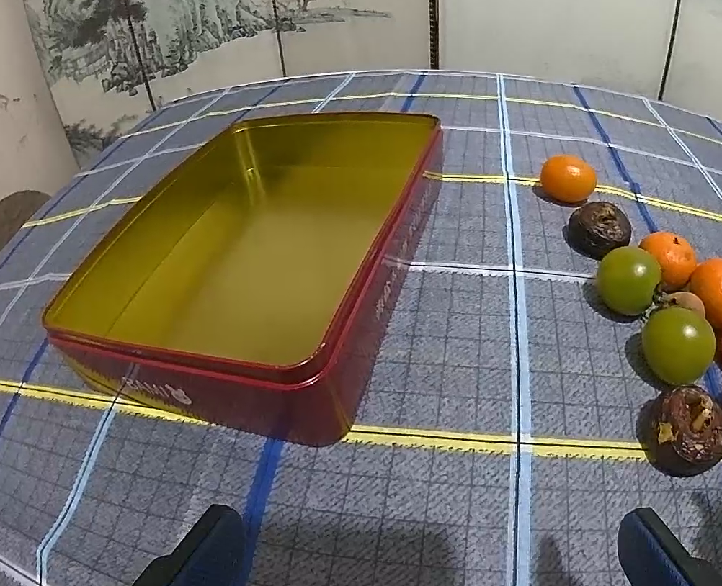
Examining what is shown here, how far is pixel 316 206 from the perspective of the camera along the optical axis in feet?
1.030

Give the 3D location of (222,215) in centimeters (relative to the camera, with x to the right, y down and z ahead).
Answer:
(-10.6, -6.2, 32.6)

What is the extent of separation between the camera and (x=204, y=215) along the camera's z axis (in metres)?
0.319

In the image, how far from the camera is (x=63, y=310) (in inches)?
8.26

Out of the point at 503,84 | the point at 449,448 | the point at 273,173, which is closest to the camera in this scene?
the point at 449,448

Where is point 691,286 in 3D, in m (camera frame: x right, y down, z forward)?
(0.179, -0.012, 0.195)

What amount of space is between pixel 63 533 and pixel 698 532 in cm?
28.4

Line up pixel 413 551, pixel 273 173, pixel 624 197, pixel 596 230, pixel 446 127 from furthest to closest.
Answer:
pixel 446 127
pixel 273 173
pixel 624 197
pixel 596 230
pixel 413 551

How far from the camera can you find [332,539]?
5.71 inches

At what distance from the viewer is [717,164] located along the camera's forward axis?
13.71 inches

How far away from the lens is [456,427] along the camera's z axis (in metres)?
0.173

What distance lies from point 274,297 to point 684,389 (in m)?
0.212

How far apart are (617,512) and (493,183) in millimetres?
248

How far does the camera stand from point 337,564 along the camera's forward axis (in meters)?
0.137

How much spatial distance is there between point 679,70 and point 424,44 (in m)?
0.547

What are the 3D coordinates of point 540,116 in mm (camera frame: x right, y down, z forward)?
(181, -197, 422)

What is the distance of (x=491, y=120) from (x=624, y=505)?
0.384 m

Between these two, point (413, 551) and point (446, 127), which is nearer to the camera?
point (413, 551)

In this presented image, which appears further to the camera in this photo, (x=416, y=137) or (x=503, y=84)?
(x=503, y=84)

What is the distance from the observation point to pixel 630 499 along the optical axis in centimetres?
13.5

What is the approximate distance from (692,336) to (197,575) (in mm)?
202

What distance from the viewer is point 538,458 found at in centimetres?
15.7

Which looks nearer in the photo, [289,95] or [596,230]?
[596,230]
